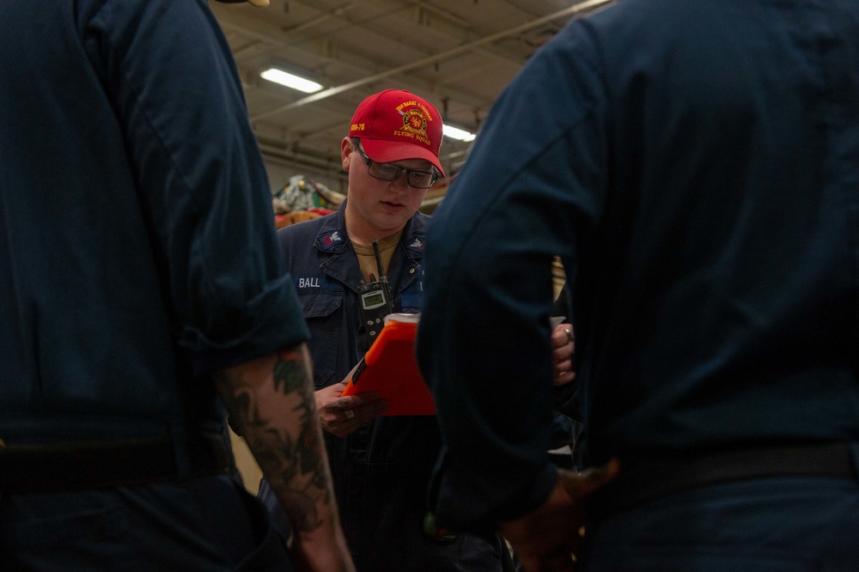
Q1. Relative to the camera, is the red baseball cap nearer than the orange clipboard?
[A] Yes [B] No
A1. [B] No

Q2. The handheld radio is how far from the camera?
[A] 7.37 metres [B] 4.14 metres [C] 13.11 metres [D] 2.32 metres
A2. [D] 2.32 metres

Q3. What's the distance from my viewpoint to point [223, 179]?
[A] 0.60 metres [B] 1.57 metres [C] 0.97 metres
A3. [B] 1.57 metres

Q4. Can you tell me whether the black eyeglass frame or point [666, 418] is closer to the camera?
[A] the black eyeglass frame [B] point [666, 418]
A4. [B] point [666, 418]

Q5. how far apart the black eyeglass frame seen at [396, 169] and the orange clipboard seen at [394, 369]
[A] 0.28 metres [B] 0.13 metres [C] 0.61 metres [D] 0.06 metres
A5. [C] 0.61 metres

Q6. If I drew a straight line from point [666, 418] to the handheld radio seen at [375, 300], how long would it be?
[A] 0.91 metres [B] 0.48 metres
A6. [A] 0.91 metres

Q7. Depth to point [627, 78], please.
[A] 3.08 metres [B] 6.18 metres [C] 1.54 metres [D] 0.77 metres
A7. [C] 1.54 metres

